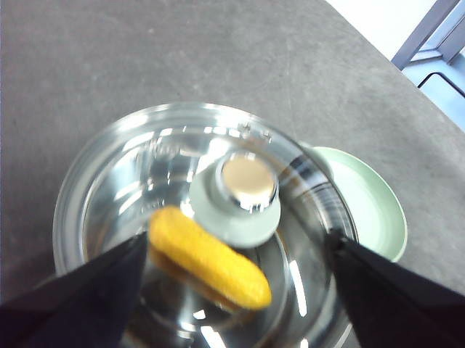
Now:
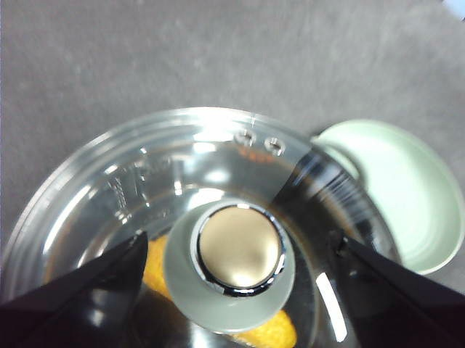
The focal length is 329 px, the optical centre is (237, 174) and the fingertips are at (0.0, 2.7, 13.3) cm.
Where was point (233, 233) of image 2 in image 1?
[244, 172]
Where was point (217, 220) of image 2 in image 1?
[232, 164]
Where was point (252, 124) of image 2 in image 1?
[250, 121]
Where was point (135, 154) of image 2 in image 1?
[157, 134]
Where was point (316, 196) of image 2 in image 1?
[300, 196]
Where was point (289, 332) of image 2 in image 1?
[266, 290]
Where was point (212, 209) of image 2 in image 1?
[226, 158]
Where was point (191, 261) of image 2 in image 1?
[215, 188]
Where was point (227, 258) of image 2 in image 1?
[240, 185]
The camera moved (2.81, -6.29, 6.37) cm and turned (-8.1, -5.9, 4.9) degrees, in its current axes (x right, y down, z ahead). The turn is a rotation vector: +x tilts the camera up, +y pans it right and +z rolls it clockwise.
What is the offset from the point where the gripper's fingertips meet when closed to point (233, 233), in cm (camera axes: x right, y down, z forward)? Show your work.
Match in image 1: (244, 172)
Lens distortion: small
With the camera's turn undone = (244, 172) rotated by (8.1, 5.9, -4.9) degrees = (276, 123)
Parallax in y = 123 − 233 = -110 px
Pixels from centre = 123 − 174 = -51 px
Depth = (focal length × move down − pixels from centre × move ahead) ÷ parallax = (329 × (-6.29) − (-51) × 6.37) ÷ (-110) = (-2069.41 − (-324.87)) ÷ (-110) = -1744.54 ÷ (-110) = 15.9 cm
Right of the camera = (x − centre x) × depth ÷ focal length = (233 − 237) × 15.9 ÷ 329 = -0.2 cm
Down from the camera = (y − centre y) × depth ÷ focal length = (233 − 174) × 15.9 ÷ 329 = 2.9 cm
Offset = (right, down, depth) − fingertips = (-0.2, 2.9, 15.9) − (0.0, 2.7, 13.3) = (-0.2, 0.2, 2.6) cm
Between the fingers? no
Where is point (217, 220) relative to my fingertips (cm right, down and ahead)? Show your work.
Match in image 1: (232, 164)
Lens distortion: small
With the camera's turn undone = (232, 164) rotated by (8.1, 5.9, -4.9) degrees = (263, 116)
Parallax in y = 116 − 220 = -104 px
Pixels from centre = 116 − 174 = -58 px
Depth = (focal length × move down − pixels from centre × move ahead) ÷ parallax = (329 × (-6.29) − (-58) × 6.37) ÷ (-104) = (-2069.41 − (-369.46)) ÷ (-104) = -1699.95 ÷ (-104) = 16.3 cm
Right of the camera = (x − centre x) × depth ÷ focal length = (217 − 237) × 16.3 ÷ 329 = -1.0 cm
Down from the camera = (y − centre y) × depth ÷ focal length = (220 − 174) × 16.3 ÷ 329 = 2.3 cm
Offset = (right, down, depth) − fingertips = (-1.0, 2.3, 16.3) − (0.0, 2.7, 13.3) = (-1.0, -0.4, 3.0) cm
Between the fingers? no
